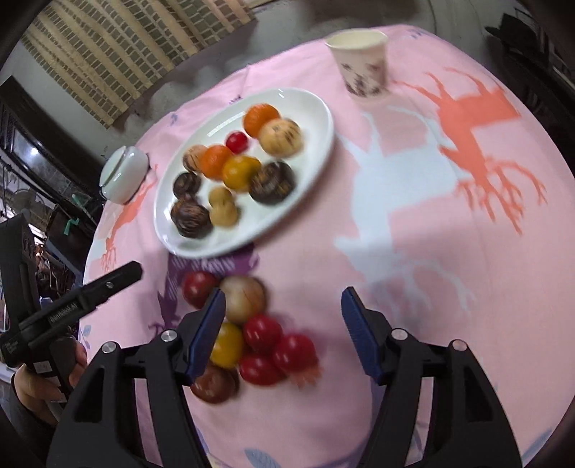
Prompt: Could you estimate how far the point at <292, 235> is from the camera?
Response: 7.9 in

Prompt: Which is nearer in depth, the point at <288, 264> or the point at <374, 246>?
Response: The point at <374, 246>

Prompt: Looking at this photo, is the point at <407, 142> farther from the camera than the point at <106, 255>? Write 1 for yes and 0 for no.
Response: 0

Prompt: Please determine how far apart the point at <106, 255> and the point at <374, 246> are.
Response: 19.8 in

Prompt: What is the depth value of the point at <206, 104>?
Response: 16.0 in

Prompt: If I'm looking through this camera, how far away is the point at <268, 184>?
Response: 7.7 in

